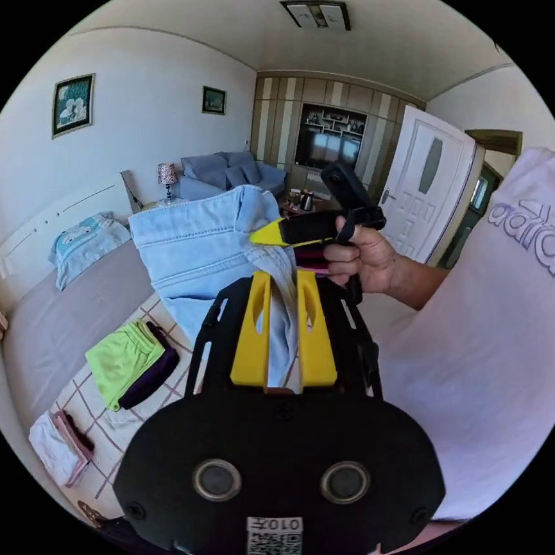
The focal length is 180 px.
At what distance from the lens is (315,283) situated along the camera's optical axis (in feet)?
0.358

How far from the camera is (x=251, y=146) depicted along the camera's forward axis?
319.4 centimetres

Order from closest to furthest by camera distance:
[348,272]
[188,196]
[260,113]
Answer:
[348,272], [188,196], [260,113]

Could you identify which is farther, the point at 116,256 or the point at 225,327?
the point at 116,256

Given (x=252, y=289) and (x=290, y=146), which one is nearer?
(x=252, y=289)

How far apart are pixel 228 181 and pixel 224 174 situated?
0.438ft

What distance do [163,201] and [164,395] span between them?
86.06 inches

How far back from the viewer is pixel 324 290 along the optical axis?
10.4cm

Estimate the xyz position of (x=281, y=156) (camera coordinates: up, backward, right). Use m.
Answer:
(2.463, -3.179, 0.094)

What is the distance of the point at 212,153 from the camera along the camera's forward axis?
2.335 meters

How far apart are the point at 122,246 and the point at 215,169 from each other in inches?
68.20

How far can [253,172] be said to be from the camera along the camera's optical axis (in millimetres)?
2893

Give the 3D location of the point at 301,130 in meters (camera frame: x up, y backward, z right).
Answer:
(2.897, -2.835, 0.487)

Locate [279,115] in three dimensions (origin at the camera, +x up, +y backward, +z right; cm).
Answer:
(319.5, -270.1, 4.3)

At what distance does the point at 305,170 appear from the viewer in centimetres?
321.8

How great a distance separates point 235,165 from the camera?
8.438 feet

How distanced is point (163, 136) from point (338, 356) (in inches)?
101.82

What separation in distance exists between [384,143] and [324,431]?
405.4cm

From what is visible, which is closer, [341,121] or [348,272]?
[348,272]

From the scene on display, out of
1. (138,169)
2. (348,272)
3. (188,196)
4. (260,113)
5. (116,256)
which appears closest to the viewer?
(348,272)

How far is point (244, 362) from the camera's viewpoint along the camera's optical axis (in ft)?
0.222

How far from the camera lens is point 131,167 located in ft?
4.252
